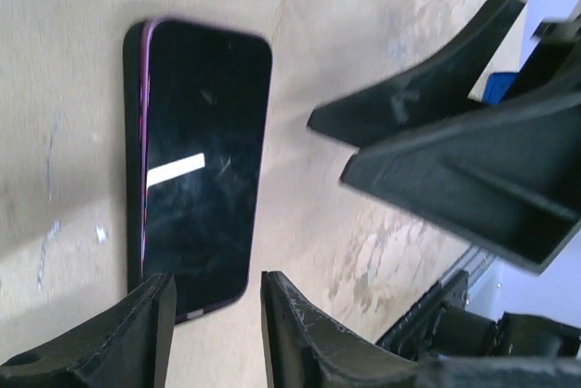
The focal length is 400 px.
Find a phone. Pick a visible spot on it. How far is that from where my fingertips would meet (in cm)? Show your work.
Where the fingertips would meet: pixel (219, 280), depth: about 14.8 cm
Phone: pixel (197, 64), depth: about 17.9 cm
Ahead = object depth - fingertip depth = 17.9 - 14.8 = 3.1 cm
Right of the fingertips: about -1.1 cm
Down from the fingertips: about -9.1 cm
Total distance = sqrt(ahead^2 + right^2 + down^2) = sqrt(3.1^2 + (-1.1)^2 + (-9.1)^2) = 9.7 cm
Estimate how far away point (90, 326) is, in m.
0.093
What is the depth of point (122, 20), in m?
0.169
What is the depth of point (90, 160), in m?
0.173
